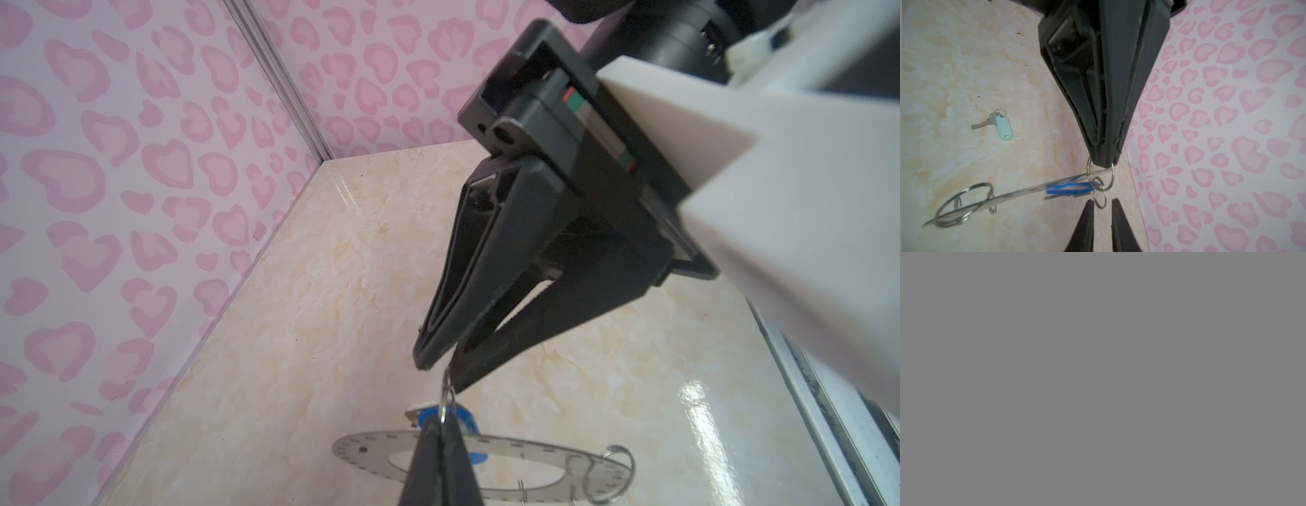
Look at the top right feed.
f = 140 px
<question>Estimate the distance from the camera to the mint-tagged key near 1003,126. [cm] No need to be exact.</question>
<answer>28 cm</answer>
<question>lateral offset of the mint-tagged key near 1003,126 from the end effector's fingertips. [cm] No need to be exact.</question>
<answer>left: 19 cm</answer>
